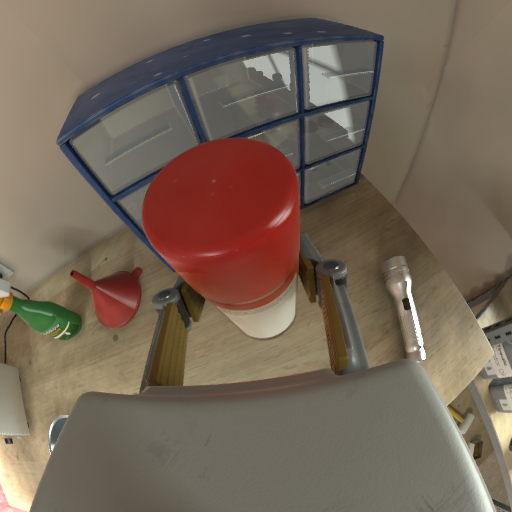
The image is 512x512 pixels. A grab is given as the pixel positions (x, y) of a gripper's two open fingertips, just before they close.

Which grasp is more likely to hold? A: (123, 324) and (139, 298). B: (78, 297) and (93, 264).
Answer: B

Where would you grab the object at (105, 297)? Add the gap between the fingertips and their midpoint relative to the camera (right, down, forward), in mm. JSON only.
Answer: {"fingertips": [[80, 298], [97, 270]], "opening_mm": 55, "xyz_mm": [-265, 45, 324]}

